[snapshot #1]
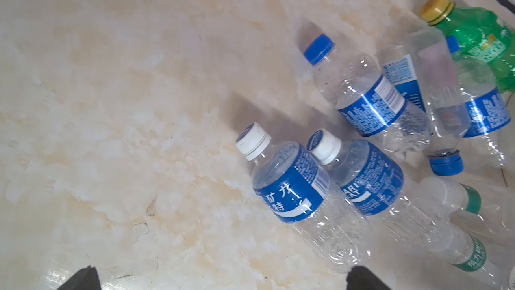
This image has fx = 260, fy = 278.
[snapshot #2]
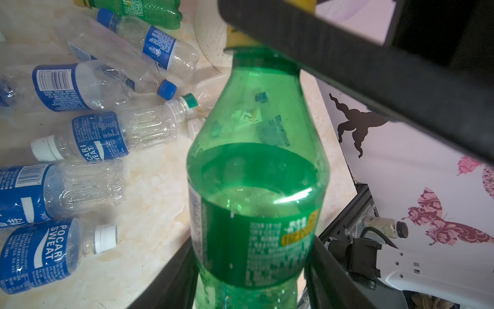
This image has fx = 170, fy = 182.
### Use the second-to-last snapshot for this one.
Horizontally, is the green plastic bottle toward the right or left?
Right.

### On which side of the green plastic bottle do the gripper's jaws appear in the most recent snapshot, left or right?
Right.

